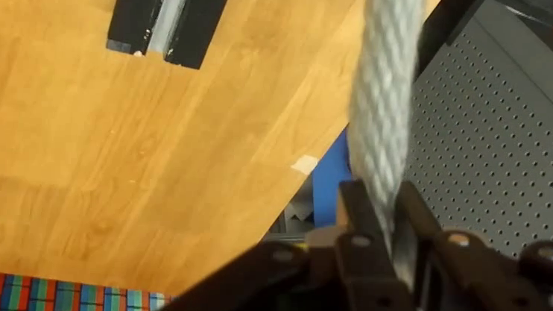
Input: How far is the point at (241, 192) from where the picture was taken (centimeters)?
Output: 58.8 centimeters
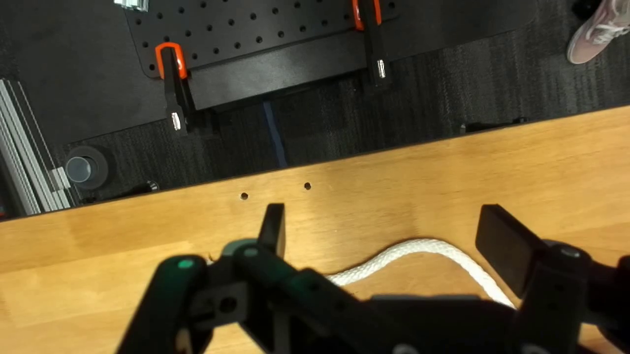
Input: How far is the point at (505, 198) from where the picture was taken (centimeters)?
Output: 44.7 centimeters
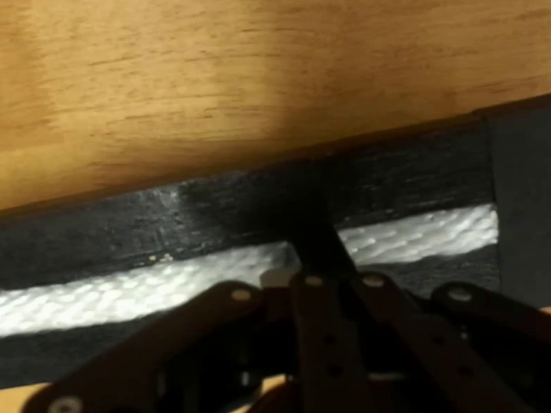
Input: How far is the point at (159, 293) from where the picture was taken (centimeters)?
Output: 17.6 centimeters
